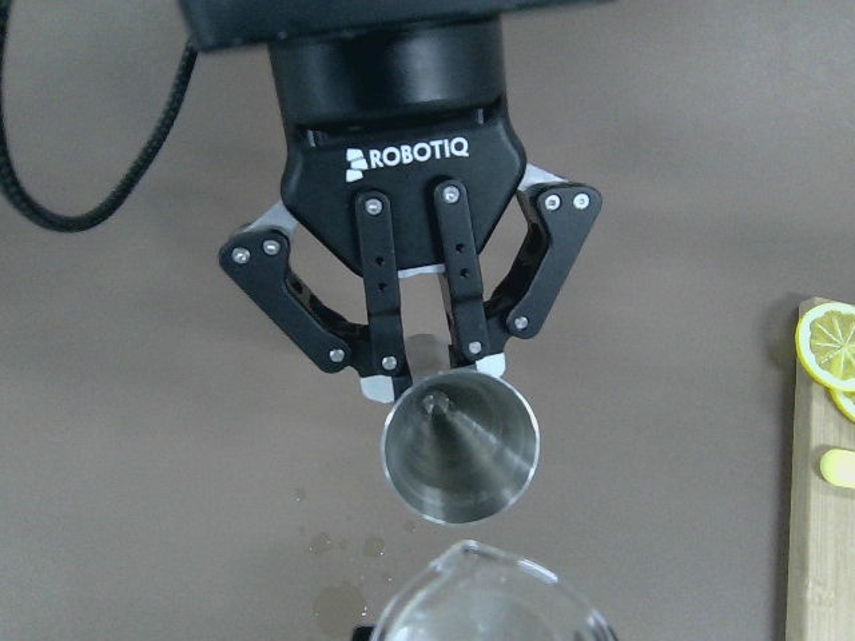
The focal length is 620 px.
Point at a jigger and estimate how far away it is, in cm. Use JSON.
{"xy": [461, 437], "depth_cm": 22.9}
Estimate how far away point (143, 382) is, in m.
0.38
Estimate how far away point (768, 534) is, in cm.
38.5
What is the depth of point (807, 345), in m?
0.39
